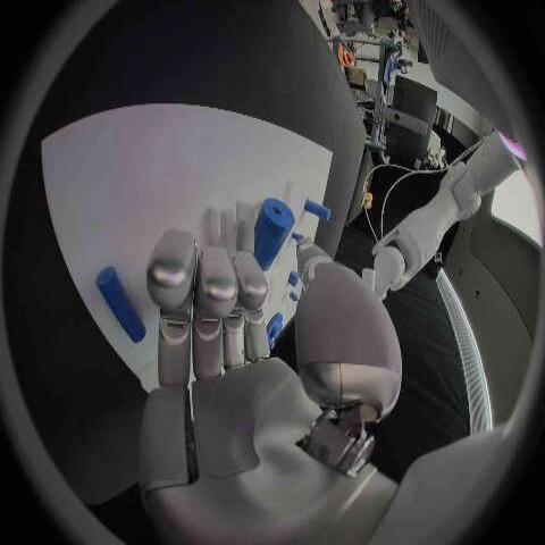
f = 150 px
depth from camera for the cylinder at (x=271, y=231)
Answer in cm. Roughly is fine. Looks like 15 cm.
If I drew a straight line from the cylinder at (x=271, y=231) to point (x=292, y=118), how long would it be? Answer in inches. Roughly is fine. Looks like 5 in.
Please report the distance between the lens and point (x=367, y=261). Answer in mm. Close to 1702 mm.
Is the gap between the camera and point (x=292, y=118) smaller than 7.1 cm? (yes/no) No
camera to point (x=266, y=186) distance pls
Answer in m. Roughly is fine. About 0.17 m from the camera.
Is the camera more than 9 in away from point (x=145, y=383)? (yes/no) No
